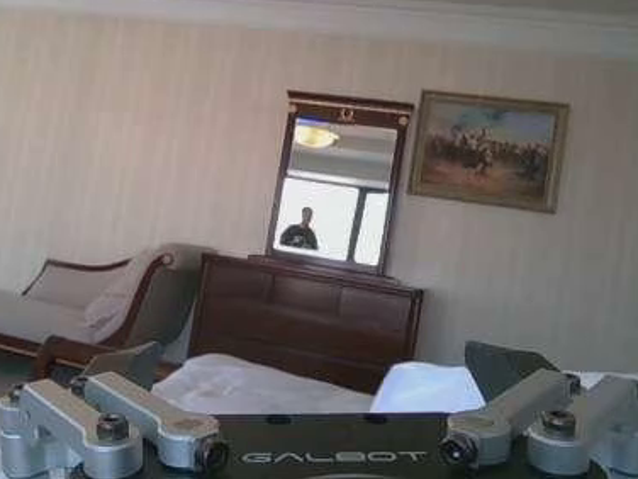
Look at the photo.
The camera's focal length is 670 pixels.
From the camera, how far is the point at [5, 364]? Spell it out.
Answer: three hundred ninety centimetres
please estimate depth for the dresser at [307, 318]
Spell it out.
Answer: three hundred forty-four centimetres
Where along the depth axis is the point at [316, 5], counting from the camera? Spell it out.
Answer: three hundred ninety-eight centimetres
